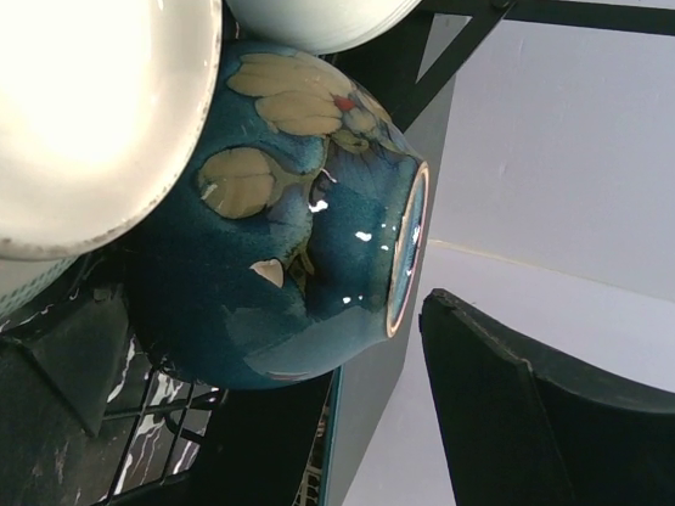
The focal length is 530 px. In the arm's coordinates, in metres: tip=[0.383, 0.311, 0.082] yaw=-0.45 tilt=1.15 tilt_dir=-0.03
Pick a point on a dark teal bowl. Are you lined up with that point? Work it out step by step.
Dark teal bowl: pixel (273, 248)
Spot straight below the gripper: (269, 297)
Gap right in the image ~ -0.010 m
Gap up in the image ~ 0.022 m
Image right, in the arm's axes = (cos(yaw), sin(yaw)) = (cos(-0.45), sin(-0.45)) = (0.900, -0.435)
Image up, in the arm's axes = (-sin(yaw), cos(yaw)) = (0.435, 0.900)
Move = gap right * image right + gap up * image up = -0.010 * (0.900, -0.435) + 0.022 * (0.435, 0.900) = (0.001, 0.024) m
Target = tip + move = (0.383, 0.311) + (0.001, 0.024) = (0.384, 0.335) m
Length of the move = sqrt(0.001**2 + 0.024**2) = 0.024 m
Lined up (within 0.02 m)? 0.024 >= 0.02, so no
